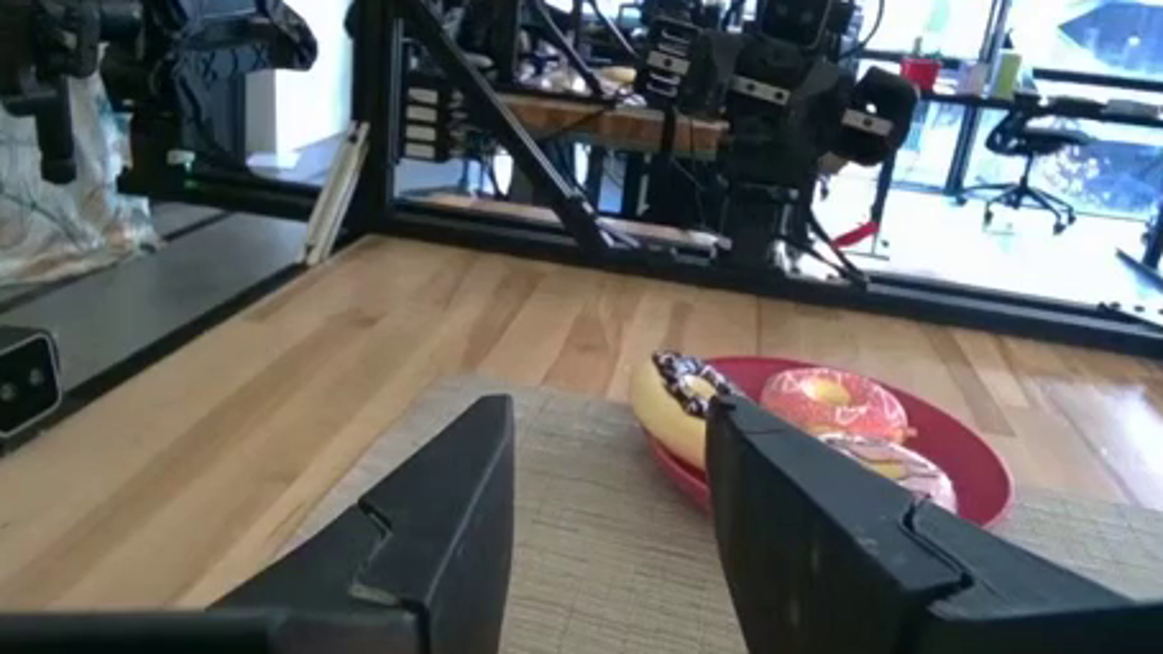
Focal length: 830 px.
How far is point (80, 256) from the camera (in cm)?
271.0
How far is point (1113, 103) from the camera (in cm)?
345.0
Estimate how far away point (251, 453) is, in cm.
43.3
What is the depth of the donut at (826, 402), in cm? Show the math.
Real span: about 7.9 cm
Edges: (762, 397), (900, 407)
Span in the image = sqrt((900 - 762)^2 + (407 - 397)^2) = 138 px
Distance = focal length * real span / span in the image = 830 * 7.9 / 138 = 47.5 cm
